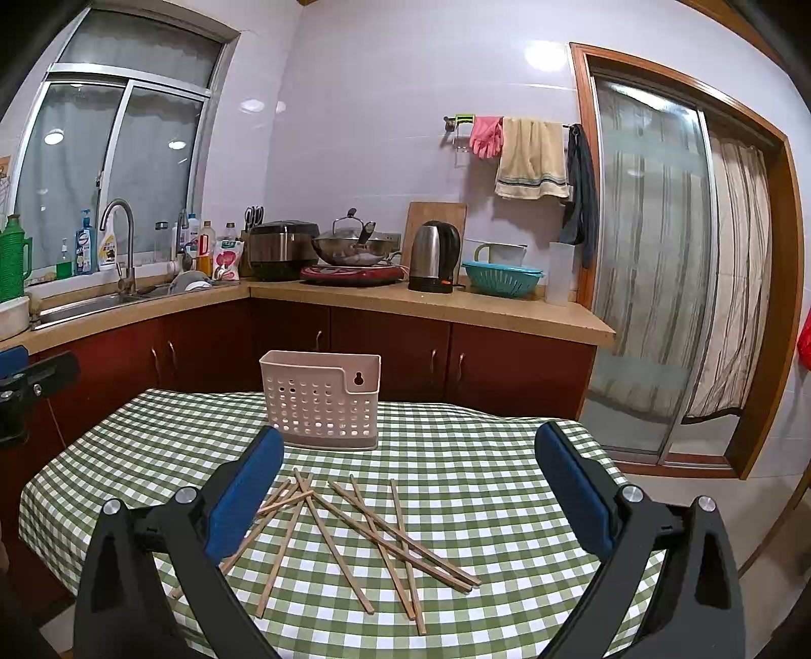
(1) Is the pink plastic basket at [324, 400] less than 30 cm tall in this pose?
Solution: Yep
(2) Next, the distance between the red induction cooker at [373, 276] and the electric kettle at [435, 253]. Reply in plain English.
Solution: Measured in 3D, the distance from the red induction cooker at [373, 276] to the electric kettle at [435, 253] is 22.0 cm.
